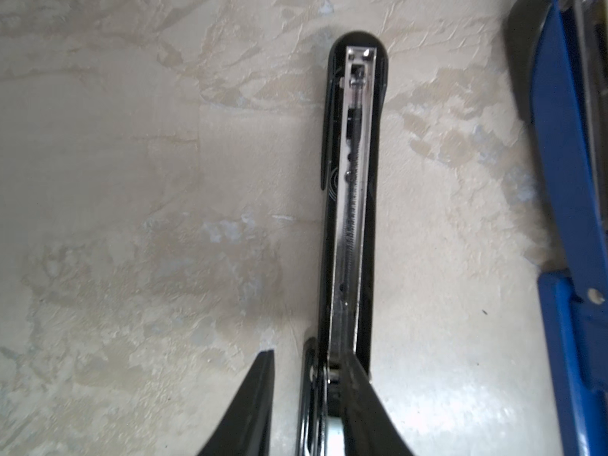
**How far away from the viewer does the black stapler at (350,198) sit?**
4.6 inches

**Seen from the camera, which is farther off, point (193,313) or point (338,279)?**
point (193,313)

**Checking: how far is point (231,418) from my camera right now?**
2.6 inches

